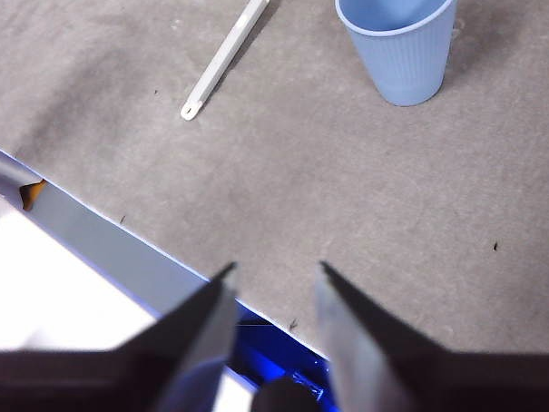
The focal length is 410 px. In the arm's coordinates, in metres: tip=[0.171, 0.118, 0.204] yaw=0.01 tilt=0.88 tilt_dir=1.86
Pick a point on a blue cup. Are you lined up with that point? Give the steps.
Blue cup: at (397, 17)
Where the gripper would land if lowered straight down: (363, 343)
Offset right in the image ≈ 0.058 m
Offset up in the image ≈ 0.249 m
Image right, in the arm's axes = (cos(yaw), sin(yaw)) = (cos(0.01), sin(0.01)) = (1.000, 0.010)
Image up, in the arm's axes = (-sin(yaw), cos(yaw)) = (-0.010, 1.000)
Move = offset right × image right + offset up × image up = 0.058 × (1.000, 0.010) + 0.249 × (-0.010, 1.000) = (0.056, 0.250) m
New position = tip + move = (0.171, 0.118) + (0.056, 0.250) = (0.227, 0.368) m
Length of the move = √(0.056² + 0.250²) = 0.256 m
Lined up (within 0.02 m)? 0.256 ≥ 0.02, so no
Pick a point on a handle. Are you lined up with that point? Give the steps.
Handle: at (256, 5)
Where the gripper would land if lowered straight down: (363, 343)
Offset right in the image ≈ -0.084 m
Offset up in the image ≈ 0.358 m
Image right, in the arm's axes = (cos(yaw), sin(yaw)) = (cos(0.01), sin(0.01)) = (1.000, 0.010)
Image up, in the arm's axes = (-sin(yaw), cos(yaw)) = (-0.010, 1.000)
Move = offset right × image right + offset up × image up = -0.084 × (1.000, 0.010) + 0.358 × (-0.010, 1.000) = (-0.088, 0.357) m
New position = tip + move = (0.171, 0.118) + (-0.088, 0.357) = (0.083, 0.475) m
Length of the move = √((-0.088)² + 0.357²) = 0.368 m
Lined up (within 0.02 m)? 0.368 ≥ 0.02, so no
